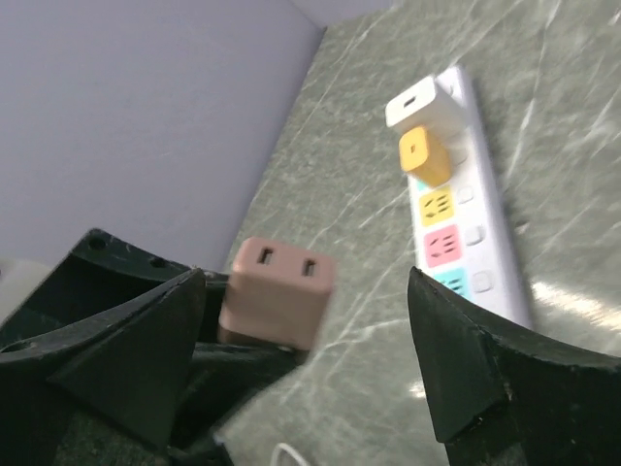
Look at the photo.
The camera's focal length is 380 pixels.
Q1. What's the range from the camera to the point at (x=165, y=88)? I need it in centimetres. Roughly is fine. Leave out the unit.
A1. 65

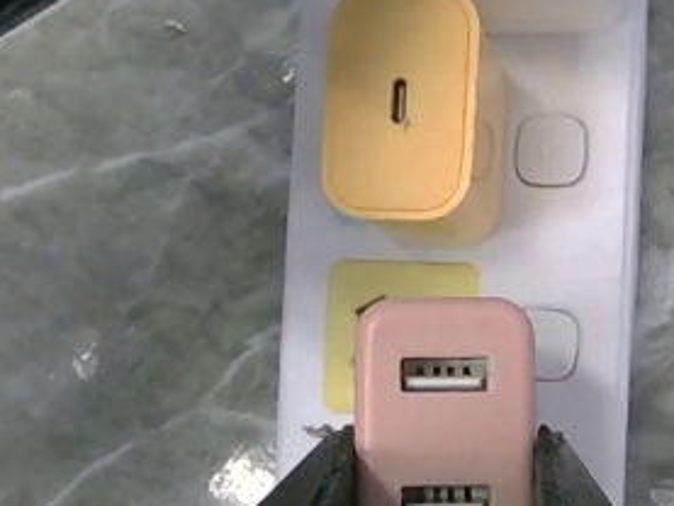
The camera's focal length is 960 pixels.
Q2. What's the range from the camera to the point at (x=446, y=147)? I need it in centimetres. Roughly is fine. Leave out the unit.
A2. 17

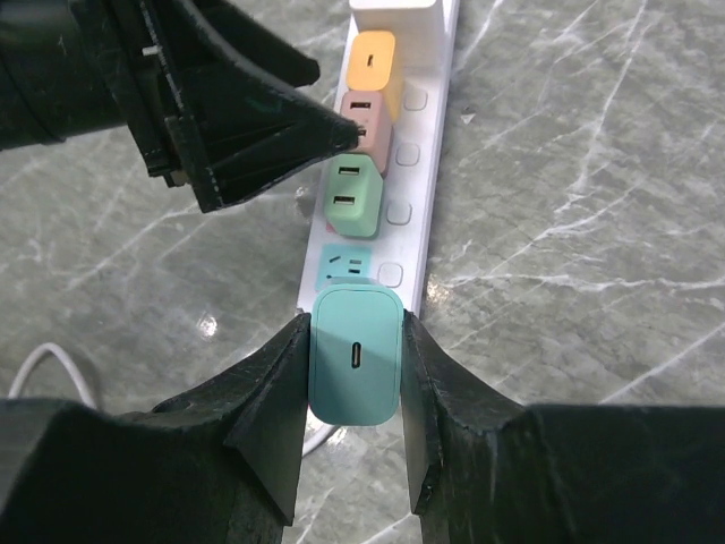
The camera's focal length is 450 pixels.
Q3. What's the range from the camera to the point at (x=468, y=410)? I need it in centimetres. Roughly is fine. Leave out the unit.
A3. 7

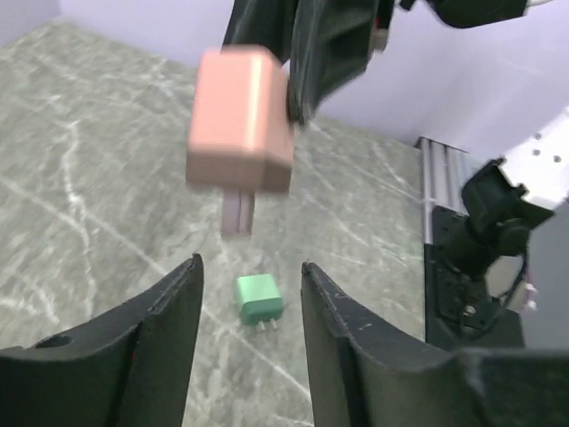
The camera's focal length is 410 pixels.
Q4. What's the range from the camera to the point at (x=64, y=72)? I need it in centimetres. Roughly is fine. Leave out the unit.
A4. 62

